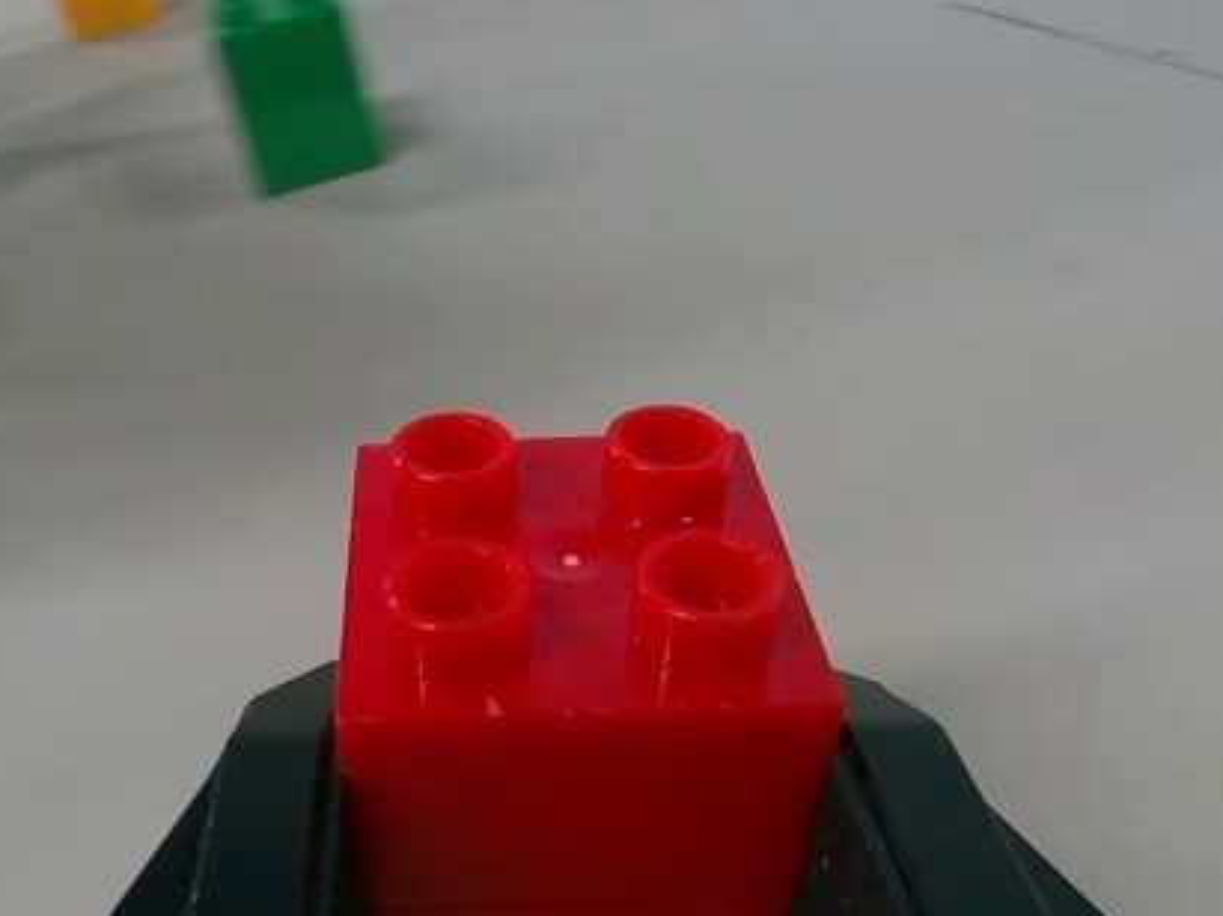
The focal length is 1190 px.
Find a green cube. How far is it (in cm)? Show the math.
Position in the image: (302, 111)
Edge pixels: (231, 94), (353, 56)
Size in pixels = √((353 − 231)² + (94 − 56)²) = 128 px
Actual size ≈ 2.7 cm
Distance from the camera = focal length × actual size ÷ size in pixels = 1190 × 2.7 ÷ 128 = 25.1 cm
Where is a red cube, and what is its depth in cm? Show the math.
Position in the image: (587, 715)
Edge pixels: (337, 731), (839, 716)
Size in pixels = √((839 − 337)² + (731 − 716)²) = 502 px
Actual size ≈ 3.0 cm
Distance from the camera = focal length × actual size ÷ size in pixels = 1190 × 3.0 ÷ 502 = 7.1 cm
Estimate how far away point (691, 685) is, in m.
0.071
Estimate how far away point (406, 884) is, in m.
0.078
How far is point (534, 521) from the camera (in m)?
0.084
